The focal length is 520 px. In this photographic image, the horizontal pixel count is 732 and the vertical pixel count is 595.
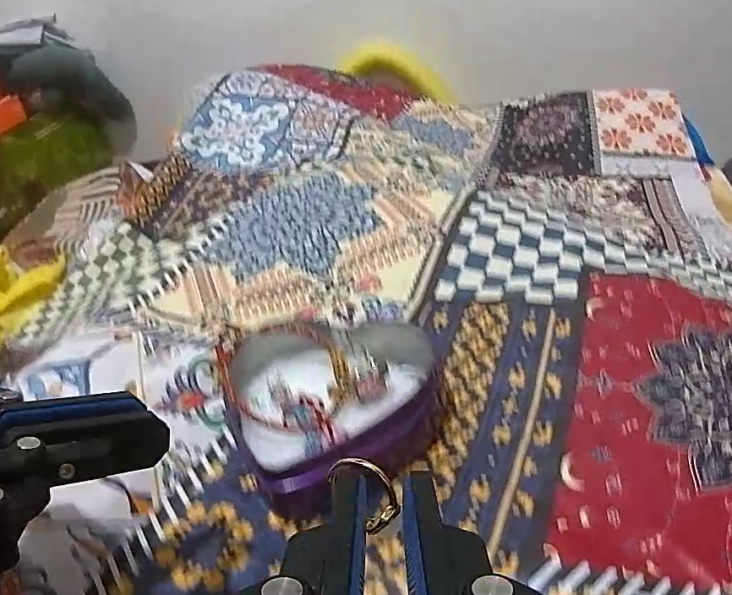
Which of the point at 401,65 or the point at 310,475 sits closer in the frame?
the point at 310,475

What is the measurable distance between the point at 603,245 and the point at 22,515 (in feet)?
1.144

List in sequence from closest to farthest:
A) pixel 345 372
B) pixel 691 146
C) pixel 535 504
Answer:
1. pixel 535 504
2. pixel 345 372
3. pixel 691 146

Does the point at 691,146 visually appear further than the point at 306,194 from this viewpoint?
Yes

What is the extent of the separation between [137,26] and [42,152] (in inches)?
19.92

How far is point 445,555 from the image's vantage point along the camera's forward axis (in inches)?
3.32

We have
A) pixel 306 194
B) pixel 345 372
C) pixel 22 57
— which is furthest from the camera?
pixel 22 57

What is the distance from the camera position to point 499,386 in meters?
0.240

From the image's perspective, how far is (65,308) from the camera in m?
0.457

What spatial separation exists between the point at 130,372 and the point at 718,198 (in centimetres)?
60.2

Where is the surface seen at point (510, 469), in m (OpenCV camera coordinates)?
(0.058, 0.068, 0.195)

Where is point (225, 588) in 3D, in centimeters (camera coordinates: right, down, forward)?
(-5.4, 10.9, 17.1)

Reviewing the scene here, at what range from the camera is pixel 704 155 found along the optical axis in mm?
555

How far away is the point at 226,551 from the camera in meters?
0.186

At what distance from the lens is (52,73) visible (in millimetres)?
1359

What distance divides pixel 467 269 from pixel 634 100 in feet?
1.682

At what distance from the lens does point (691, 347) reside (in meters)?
0.229

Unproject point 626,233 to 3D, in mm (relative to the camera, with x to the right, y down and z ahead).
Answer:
(223, -60, 410)

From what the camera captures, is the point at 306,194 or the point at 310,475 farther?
the point at 306,194

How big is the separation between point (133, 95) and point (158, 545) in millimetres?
1781

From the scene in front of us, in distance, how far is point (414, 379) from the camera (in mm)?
217

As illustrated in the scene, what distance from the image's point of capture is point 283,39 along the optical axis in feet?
4.549

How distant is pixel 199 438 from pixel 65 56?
170.7cm
